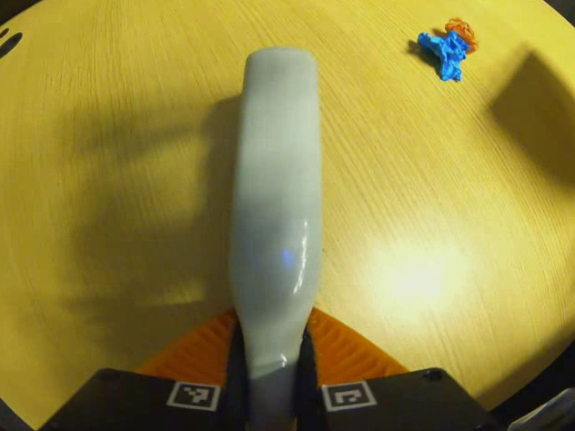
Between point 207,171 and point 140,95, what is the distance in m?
0.08

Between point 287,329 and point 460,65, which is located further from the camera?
point 460,65

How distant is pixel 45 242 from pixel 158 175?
10.6 cm

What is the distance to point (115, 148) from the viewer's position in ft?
0.53

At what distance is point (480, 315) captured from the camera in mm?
170

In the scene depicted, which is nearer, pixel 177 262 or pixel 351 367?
pixel 351 367

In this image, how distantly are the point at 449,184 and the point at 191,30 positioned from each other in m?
0.23

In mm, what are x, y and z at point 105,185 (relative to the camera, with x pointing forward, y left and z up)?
(159, 116, 18)

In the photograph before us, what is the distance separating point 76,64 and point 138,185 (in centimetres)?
14.8

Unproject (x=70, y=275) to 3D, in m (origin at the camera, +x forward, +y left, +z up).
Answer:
(0.151, 0.142, -0.051)

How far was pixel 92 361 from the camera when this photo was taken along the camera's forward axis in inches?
5.75

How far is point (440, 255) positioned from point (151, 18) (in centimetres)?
30.7

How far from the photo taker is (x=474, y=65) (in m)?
0.19

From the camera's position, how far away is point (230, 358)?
0.10 m

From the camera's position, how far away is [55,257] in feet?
0.50

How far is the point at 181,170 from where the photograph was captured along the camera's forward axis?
164 millimetres

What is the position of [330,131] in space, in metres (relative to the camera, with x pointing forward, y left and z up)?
(0.174, -0.028, 0.059)

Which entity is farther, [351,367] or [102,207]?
[102,207]

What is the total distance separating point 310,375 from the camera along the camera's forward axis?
0.09 metres

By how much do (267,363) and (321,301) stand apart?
0.224ft

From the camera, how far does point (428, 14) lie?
194 mm
